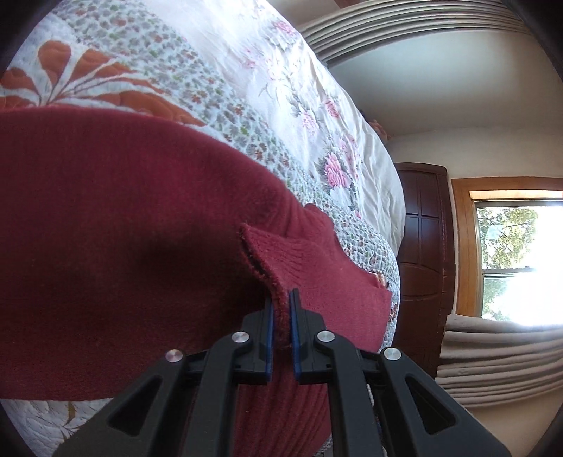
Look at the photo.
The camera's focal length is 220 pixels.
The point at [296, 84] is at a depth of 60.1 centimetres.
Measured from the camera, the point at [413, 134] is 156.2 centimetres away.
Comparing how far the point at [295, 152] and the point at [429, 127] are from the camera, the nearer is the point at [295, 152].
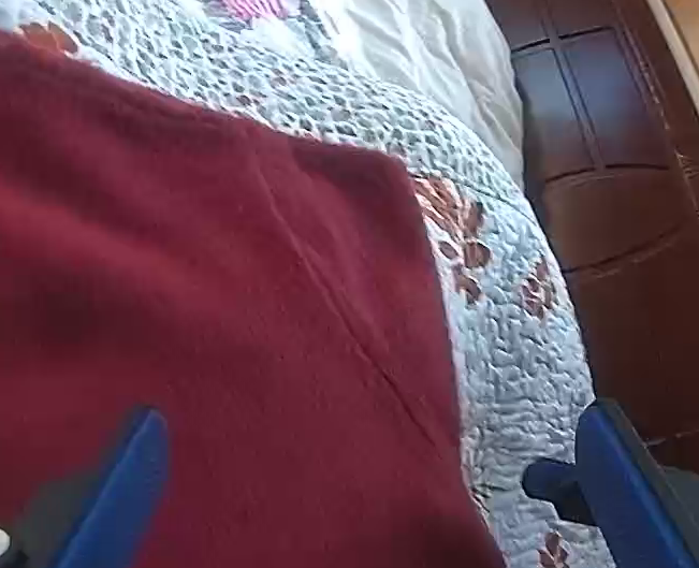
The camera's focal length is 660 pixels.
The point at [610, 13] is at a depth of 133.5 centimetres.
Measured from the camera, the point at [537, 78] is 134.9 centimetres away.
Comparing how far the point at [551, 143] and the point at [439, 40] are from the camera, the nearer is the point at [439, 40].
